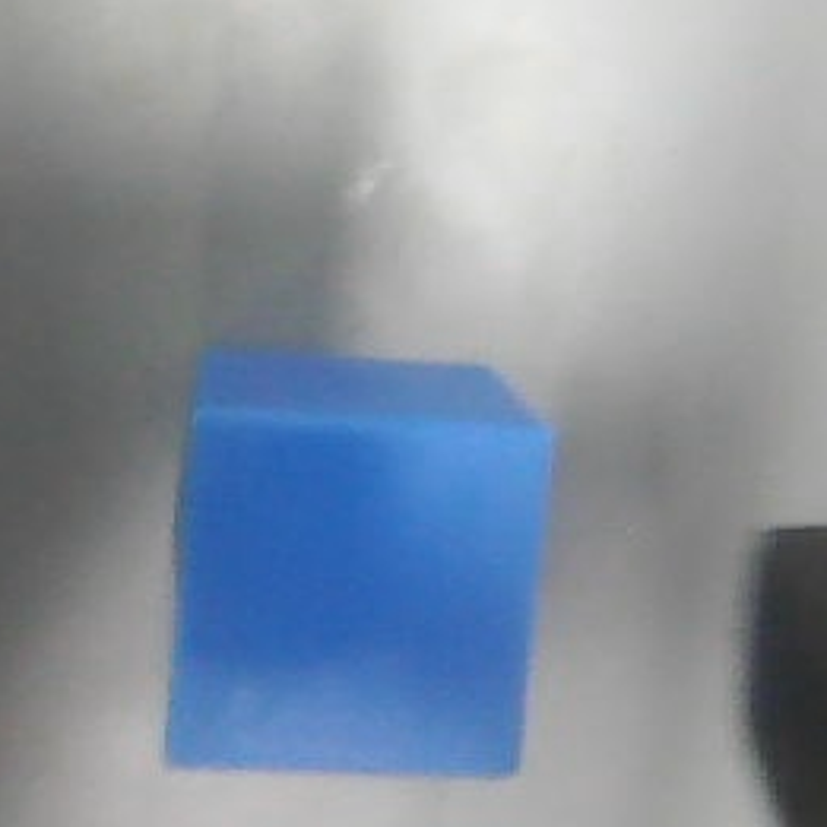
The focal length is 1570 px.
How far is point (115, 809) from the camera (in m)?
0.181
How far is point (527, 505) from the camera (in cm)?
14.3
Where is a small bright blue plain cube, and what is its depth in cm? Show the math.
Position in the image: (362, 518)
Endpoints: (183, 556), (537, 580)
Apparent span = √((537 − 183)² + (580 − 556)²) = 355 px
Real span ≈ 3.2 cm
Depth = focal length × real span / apparent span = 1570 × 3.2 / 355 = 14.2 cm
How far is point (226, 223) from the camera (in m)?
0.174
